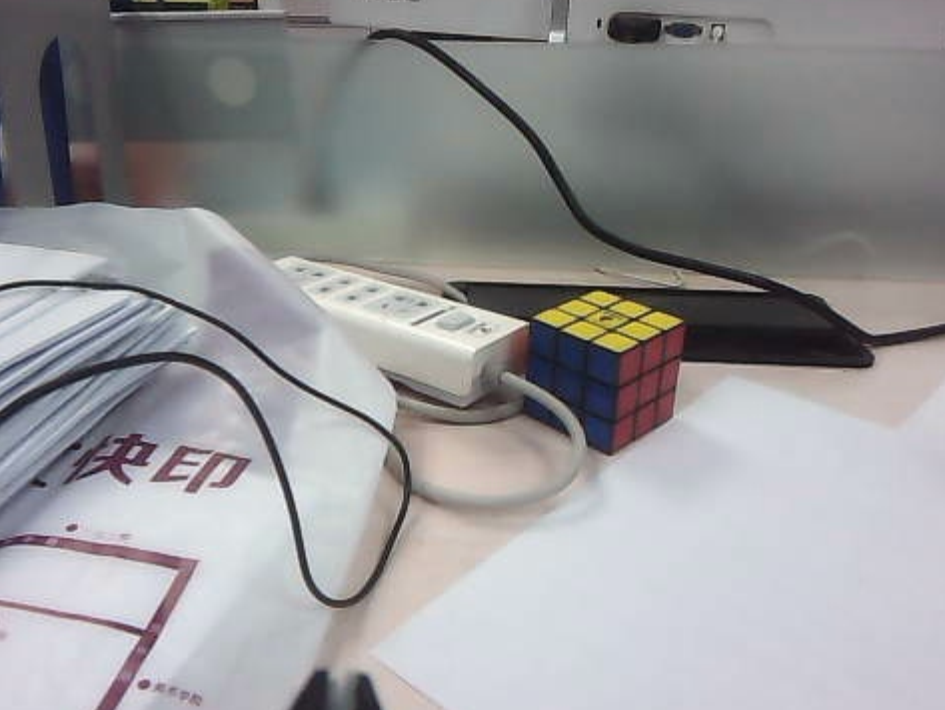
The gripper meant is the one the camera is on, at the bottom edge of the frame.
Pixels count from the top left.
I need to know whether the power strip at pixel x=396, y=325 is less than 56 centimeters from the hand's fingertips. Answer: Yes.
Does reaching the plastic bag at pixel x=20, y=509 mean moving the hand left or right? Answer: Left.
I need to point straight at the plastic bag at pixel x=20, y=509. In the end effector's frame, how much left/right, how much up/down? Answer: Left by 6.2 inches, then down by 6.4 inches.
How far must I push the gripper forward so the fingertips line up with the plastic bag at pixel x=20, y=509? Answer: 8.6 inches.
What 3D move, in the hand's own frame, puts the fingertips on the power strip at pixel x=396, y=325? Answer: Left by 0.5 inches, then down by 6.3 inches, then forward by 14.4 inches.
